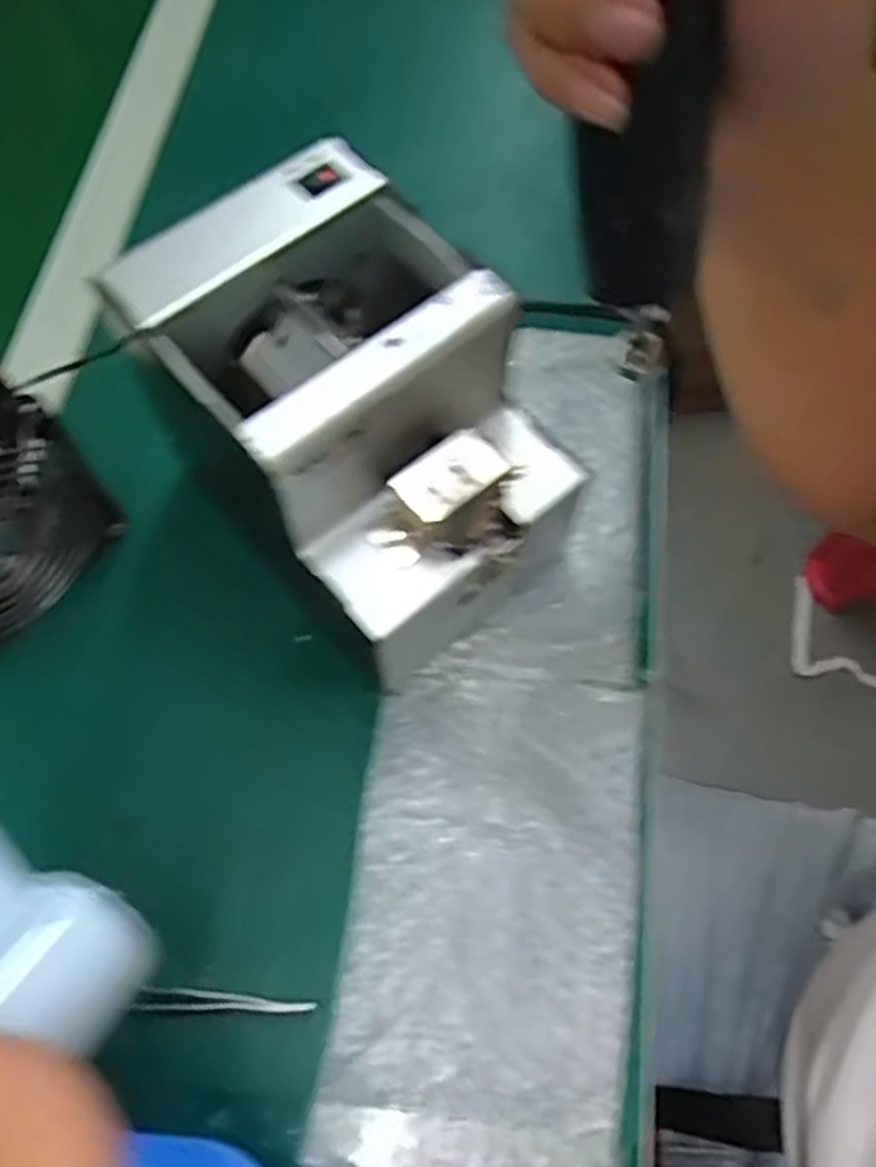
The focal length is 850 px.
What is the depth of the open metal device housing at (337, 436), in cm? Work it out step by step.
Edge pixels: (232, 191), (523, 590)
Actual span ≈ 21.1 cm
Apparent span = √((523 - 232)² + (590 - 191)²) = 494 px
Distance = focal length × actual span / apparent span = 850 × 21.1 / 494 = 36.3 cm
